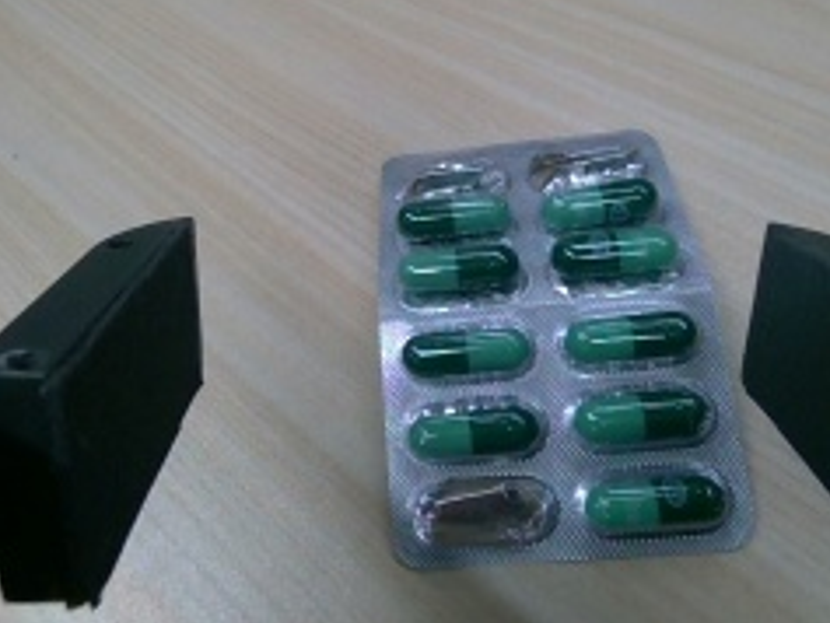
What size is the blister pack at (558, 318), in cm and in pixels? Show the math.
Physical span ≈ 7.9 cm
Opposite edges: (546, 142), (575, 557)
Span in pixels = √((575 - 546)² + (557 - 142)²) = 416 px
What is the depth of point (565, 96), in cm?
16.9
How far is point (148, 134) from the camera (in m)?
0.18
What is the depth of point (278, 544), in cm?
12.8
